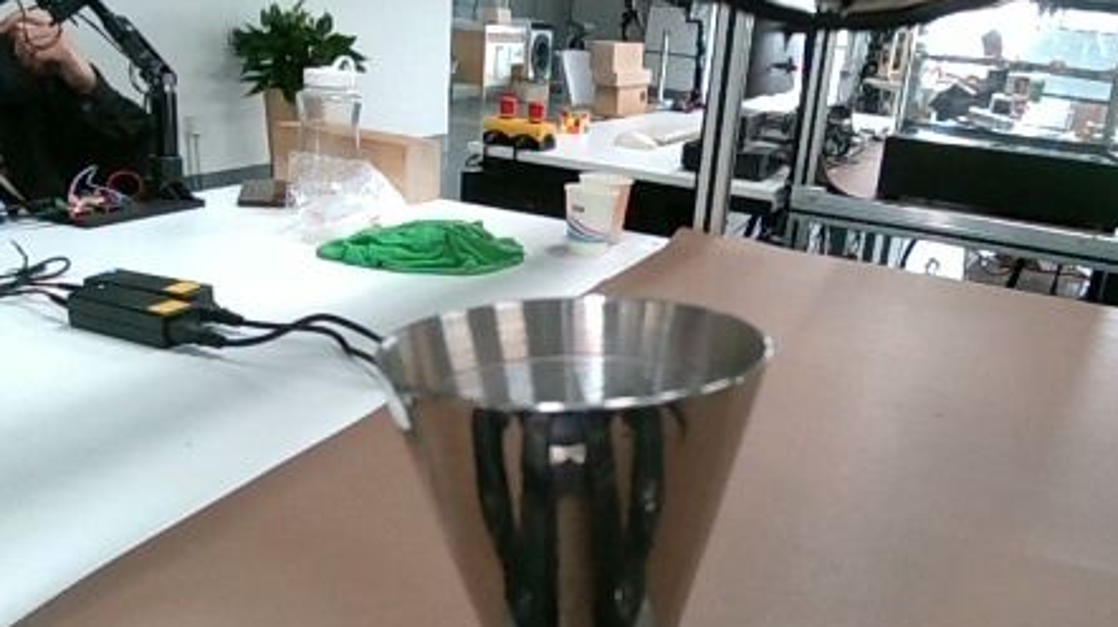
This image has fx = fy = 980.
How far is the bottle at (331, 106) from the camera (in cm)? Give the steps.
Physical size ≈ 8.2 cm
Opposite edges: (297, 106), (360, 106)
Size in pixels = 360 - 297 = 63 px
Depth = focal length * physical size / size in pixels = 980 * 8.2 / 63 = 127.6 cm
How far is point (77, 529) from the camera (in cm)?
54.8
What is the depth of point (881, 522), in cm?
64.4
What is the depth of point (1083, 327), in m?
1.165
